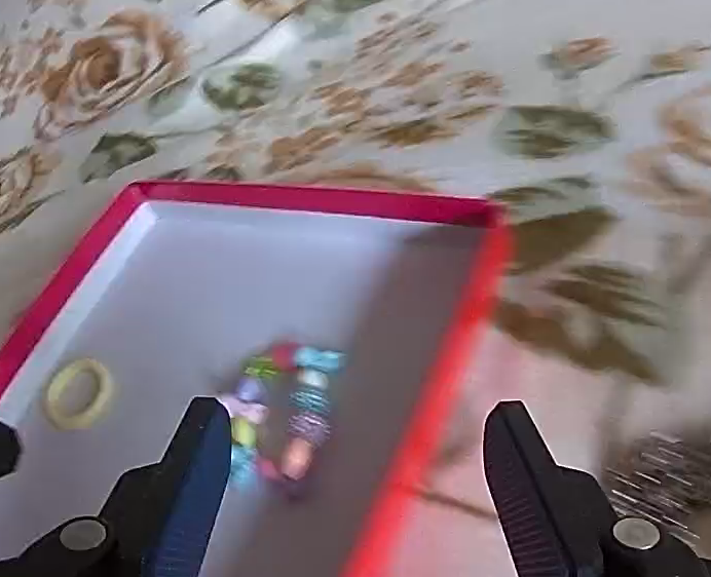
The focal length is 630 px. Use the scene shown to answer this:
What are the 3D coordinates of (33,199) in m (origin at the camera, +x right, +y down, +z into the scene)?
(-0.264, -0.070, 0.468)

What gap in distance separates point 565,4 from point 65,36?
45.3cm

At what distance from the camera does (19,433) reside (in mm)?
277

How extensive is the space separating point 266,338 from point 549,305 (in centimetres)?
11.7

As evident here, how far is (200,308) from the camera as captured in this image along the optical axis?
0.956 feet

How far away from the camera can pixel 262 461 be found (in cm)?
22.3

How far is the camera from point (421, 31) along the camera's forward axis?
39.9 centimetres

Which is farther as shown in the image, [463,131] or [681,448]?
[463,131]

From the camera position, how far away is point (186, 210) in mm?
331

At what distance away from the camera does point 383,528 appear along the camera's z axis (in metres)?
0.17

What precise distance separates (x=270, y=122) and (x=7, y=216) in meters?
0.25

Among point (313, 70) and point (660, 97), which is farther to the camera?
point (313, 70)

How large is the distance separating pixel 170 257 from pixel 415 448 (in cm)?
19.0

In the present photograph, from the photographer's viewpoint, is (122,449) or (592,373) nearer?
(592,373)

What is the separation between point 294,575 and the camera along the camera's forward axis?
192mm

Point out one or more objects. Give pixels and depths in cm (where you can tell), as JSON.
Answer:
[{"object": "red-rimmed box", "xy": [296, 194], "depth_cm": 28.5}, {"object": "yellow ring", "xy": [79, 391]}]

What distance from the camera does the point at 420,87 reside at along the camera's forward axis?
0.36m

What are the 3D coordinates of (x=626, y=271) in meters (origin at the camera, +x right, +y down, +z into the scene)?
(0.104, -0.005, 0.229)
